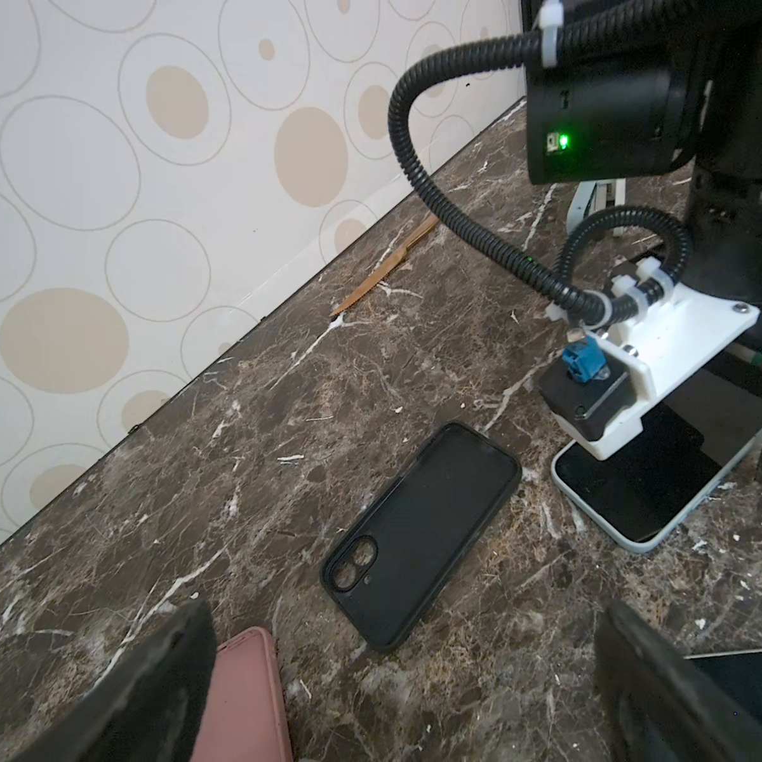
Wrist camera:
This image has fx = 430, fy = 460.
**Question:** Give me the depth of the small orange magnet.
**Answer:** not in view

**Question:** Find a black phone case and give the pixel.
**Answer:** [421, 533]

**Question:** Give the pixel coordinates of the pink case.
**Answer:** [246, 698]

